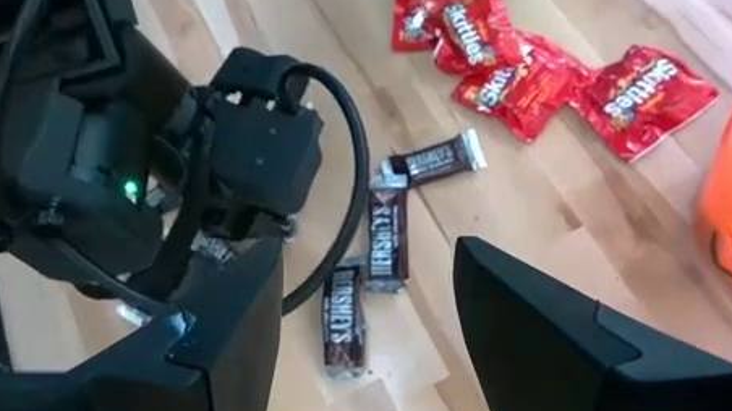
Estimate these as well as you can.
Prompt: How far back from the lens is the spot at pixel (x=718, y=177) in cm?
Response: Roughly 29.1cm.

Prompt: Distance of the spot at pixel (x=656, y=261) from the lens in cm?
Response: Roughly 36.3cm from the viewpoint.

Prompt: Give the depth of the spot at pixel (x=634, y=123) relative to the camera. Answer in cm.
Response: Its depth is about 38.1cm.

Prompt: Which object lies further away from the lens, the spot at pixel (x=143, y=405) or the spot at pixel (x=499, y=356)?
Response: That would be the spot at pixel (x=499, y=356).

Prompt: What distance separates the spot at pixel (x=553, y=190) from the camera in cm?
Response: Roughly 38.8cm from the viewpoint.

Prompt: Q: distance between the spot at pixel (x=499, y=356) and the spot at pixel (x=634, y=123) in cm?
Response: Just about 34.9cm.

